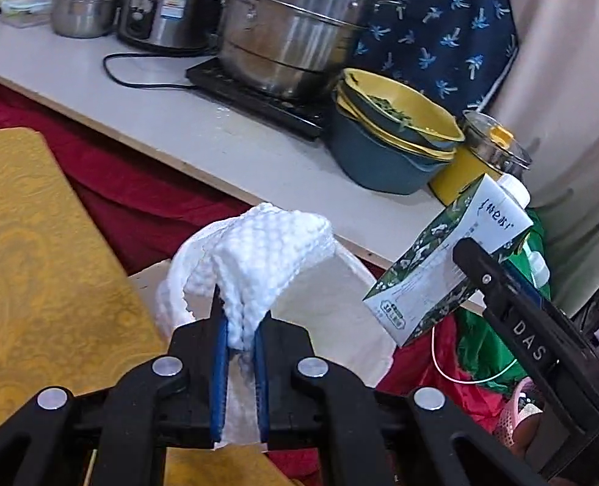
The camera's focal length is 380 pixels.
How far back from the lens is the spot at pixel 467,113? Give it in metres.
0.641 metres
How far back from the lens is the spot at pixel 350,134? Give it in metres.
0.574 metres
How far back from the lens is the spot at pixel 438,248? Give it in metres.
0.225 metres
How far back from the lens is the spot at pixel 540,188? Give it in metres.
0.841 metres
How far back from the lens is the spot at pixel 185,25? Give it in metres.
0.700 metres
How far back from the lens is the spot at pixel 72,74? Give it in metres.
0.549 metres
